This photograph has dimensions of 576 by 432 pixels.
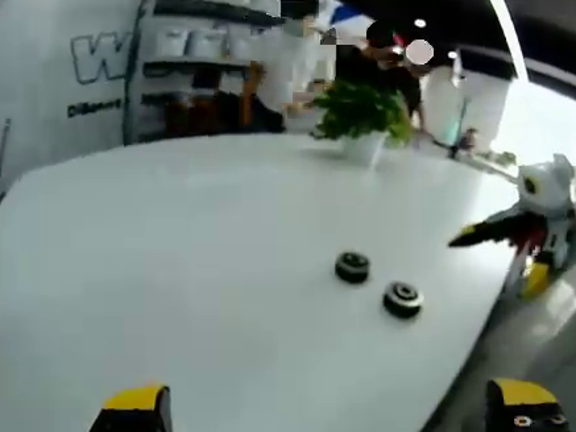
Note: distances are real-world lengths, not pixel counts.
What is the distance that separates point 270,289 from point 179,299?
89 mm

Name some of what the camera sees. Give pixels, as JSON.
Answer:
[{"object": "green plant", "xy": [360, 112]}]

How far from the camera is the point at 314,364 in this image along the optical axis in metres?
0.19

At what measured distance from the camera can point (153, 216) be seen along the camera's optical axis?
378 millimetres

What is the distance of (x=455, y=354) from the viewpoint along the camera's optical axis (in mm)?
195

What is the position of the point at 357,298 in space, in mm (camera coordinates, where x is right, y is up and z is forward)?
(68, -80, 260)

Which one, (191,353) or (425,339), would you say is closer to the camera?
(191,353)

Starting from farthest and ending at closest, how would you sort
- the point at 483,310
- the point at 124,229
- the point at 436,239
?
the point at 436,239 > the point at 124,229 > the point at 483,310

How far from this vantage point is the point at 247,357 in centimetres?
19.1

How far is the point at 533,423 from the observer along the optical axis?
0.04 m

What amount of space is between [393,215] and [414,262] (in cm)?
13.7

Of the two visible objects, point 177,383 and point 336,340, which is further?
point 336,340

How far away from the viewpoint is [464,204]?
0.56 metres

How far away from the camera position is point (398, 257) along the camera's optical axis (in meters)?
0.33

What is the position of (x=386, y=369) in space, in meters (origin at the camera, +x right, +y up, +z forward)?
(0.075, -0.119, 0.184)

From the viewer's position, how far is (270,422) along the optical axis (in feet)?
0.47

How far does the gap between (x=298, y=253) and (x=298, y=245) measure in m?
0.02

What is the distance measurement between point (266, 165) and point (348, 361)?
49.5 cm
